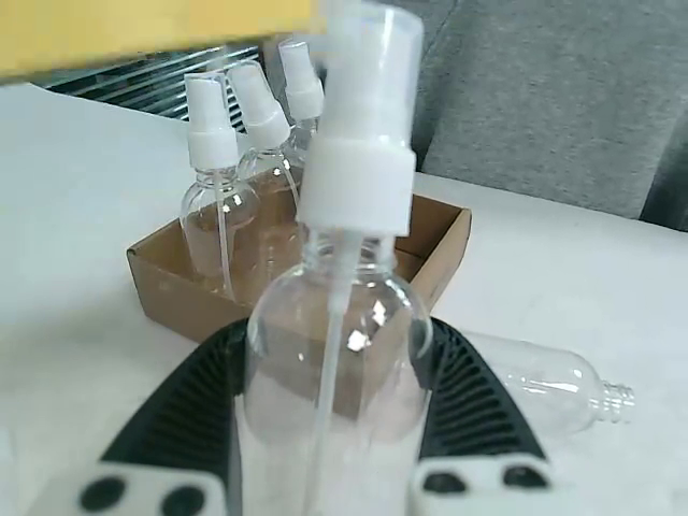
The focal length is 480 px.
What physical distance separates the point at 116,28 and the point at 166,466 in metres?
0.08

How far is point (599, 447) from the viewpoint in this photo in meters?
0.25

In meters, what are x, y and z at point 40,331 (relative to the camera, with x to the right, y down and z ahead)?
(-0.194, 0.045, 0.301)

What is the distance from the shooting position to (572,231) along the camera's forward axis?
1.284 ft

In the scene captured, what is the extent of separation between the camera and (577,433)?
0.838ft

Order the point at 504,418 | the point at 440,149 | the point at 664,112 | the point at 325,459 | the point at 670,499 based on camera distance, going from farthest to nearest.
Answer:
1. the point at 440,149
2. the point at 664,112
3. the point at 670,499
4. the point at 325,459
5. the point at 504,418

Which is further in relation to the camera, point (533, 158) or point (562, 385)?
point (533, 158)

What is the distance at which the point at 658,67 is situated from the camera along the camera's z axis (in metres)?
0.33

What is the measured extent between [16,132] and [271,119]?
17.13 inches

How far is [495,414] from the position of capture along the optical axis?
9.1cm

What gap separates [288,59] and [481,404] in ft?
0.74

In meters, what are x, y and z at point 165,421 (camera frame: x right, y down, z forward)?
(-0.034, 0.029, 0.087)

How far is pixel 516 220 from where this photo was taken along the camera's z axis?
1.321 feet

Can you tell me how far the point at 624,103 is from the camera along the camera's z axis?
1.159 feet

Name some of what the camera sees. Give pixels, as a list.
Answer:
- clear bottle (339, 323)

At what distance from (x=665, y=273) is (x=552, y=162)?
0.394 feet

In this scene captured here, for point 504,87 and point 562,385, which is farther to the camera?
point 504,87

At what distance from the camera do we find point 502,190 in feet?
1.47
